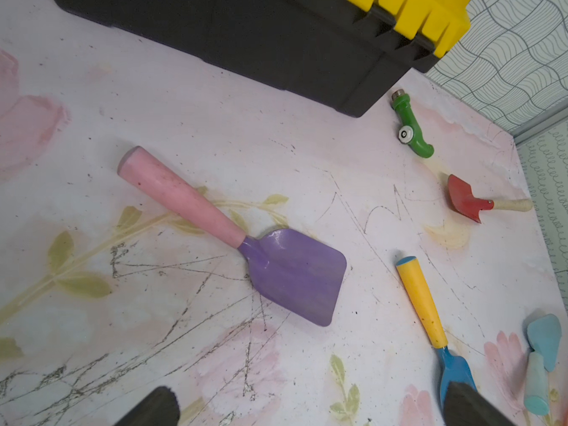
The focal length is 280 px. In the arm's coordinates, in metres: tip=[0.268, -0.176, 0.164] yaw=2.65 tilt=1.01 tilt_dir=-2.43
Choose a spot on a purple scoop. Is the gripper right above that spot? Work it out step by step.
Purple scoop: at (297, 268)
Where the gripper would land: (211, 392)
Error right in the picture ≈ 0.062 m
Error up in the picture ≈ 0.097 m
Picture right, in the arm's axes = (cos(yaw), sin(yaw)) = (cos(2.65), sin(2.65)) = (-0.882, 0.472)
Picture up, in the arm's axes = (-sin(yaw), cos(yaw)) = (-0.472, -0.882)
Move = error right * picture right + error up * picture up = 0.062 * (-0.882, 0.472) + 0.097 * (-0.472, -0.882) = (-0.100, -0.056) m
New position = tip + move = (0.268, -0.176) + (-0.100, -0.056) = (0.168, -0.232) m
Distance to move = sqrt((-0.100)^2 + (-0.056)^2) = 0.115 m
Lined up (within 0.02 m)? 0.115 >= 0.02, so no
